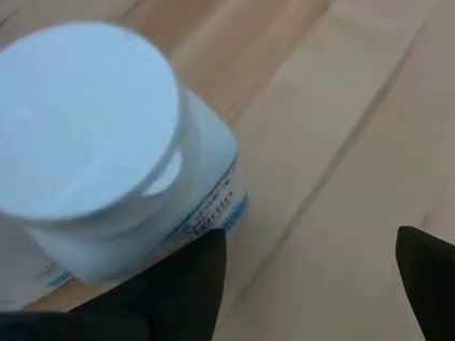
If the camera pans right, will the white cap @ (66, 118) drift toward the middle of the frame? no
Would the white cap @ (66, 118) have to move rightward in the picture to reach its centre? yes
